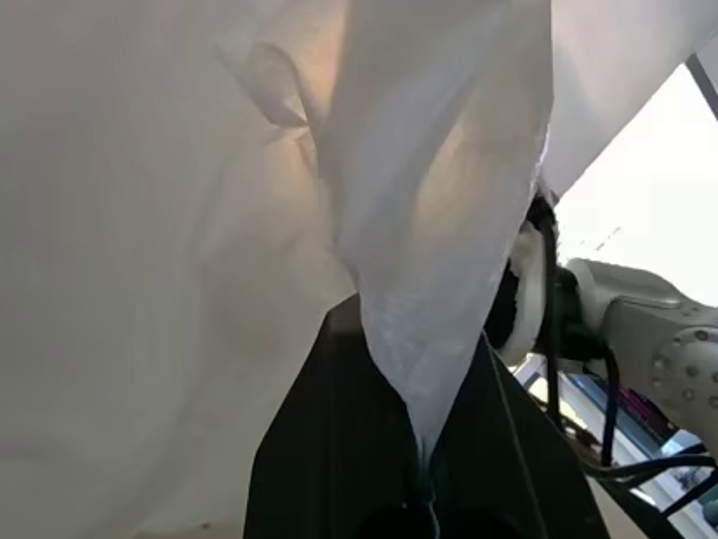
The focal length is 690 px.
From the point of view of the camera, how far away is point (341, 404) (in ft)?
0.21

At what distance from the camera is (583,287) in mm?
336

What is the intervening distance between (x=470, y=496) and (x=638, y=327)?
0.941ft

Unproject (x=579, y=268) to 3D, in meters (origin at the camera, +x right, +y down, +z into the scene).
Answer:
(0.107, 0.000, 0.342)

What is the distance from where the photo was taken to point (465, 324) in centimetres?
6.9

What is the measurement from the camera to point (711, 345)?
312 millimetres

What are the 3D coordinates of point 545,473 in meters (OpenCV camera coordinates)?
(0.016, 0.018, 0.061)

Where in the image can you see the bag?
(432, 193)

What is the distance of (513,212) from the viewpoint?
74 millimetres

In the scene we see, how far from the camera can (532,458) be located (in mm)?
62

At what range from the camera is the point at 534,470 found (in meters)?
0.06

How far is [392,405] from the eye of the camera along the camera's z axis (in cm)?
6.5

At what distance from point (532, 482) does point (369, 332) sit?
2.1 centimetres
